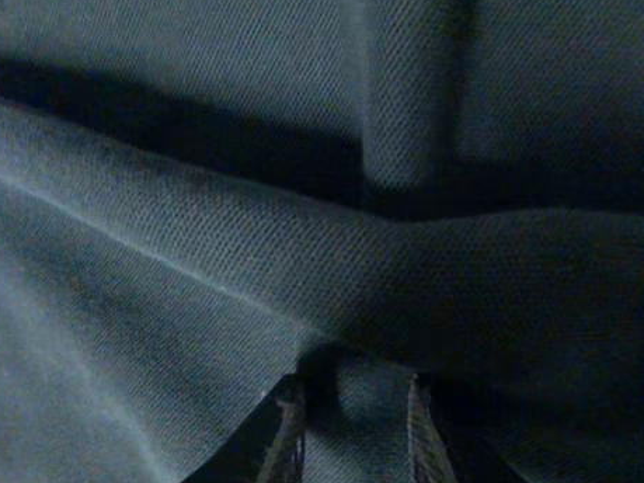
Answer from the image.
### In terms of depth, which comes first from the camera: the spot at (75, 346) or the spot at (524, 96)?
the spot at (524, 96)

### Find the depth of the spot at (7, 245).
4.9 inches

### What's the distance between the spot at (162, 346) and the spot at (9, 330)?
2.1 inches

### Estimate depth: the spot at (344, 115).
3.5 inches

